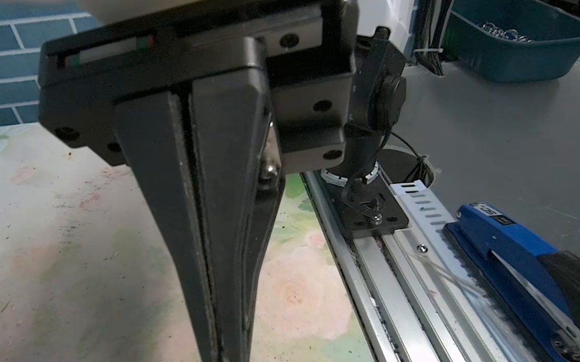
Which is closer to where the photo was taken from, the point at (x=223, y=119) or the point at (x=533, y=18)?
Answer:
point at (x=223, y=119)
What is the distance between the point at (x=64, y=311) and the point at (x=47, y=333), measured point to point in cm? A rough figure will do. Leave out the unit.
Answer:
2
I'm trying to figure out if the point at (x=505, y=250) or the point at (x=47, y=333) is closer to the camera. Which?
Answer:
point at (x=47, y=333)
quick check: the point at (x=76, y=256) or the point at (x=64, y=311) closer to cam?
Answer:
point at (x=64, y=311)
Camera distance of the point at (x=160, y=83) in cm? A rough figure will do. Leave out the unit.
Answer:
9
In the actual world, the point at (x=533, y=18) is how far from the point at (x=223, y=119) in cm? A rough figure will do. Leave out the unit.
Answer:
86
